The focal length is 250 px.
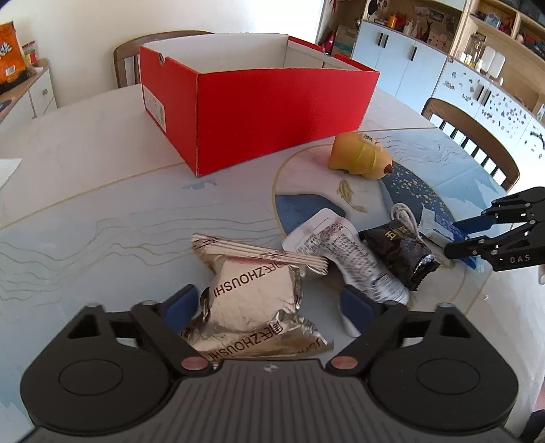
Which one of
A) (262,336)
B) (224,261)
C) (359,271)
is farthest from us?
(359,271)

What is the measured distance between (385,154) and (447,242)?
12.0cm

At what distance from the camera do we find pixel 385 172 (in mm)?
269

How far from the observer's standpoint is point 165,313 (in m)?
0.100

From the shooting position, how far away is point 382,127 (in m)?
0.409

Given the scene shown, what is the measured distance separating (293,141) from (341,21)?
115.40 inches

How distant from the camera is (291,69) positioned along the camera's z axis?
0.206 metres

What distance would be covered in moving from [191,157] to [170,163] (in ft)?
0.108

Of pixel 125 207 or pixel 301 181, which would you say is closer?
pixel 125 207

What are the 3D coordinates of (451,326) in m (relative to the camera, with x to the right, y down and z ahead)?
(0.067, 0.037, 0.071)

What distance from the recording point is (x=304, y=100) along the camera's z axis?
251 mm

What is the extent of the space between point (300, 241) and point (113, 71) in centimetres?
109.0

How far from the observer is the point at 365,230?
215 millimetres

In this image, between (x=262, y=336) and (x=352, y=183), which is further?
(x=352, y=183)

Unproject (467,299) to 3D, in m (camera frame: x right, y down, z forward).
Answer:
(0.204, 0.075, 0.197)

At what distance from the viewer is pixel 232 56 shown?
1.170 ft

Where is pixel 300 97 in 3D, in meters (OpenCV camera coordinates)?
(0.032, -0.136, 0.244)

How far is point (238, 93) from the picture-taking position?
197 millimetres

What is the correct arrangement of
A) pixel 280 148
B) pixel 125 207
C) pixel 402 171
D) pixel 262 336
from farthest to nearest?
1. pixel 402 171
2. pixel 280 148
3. pixel 125 207
4. pixel 262 336

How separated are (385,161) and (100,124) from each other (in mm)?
394

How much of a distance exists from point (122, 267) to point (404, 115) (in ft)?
1.987

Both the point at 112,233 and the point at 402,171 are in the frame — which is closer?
the point at 112,233

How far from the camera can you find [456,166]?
0.386m
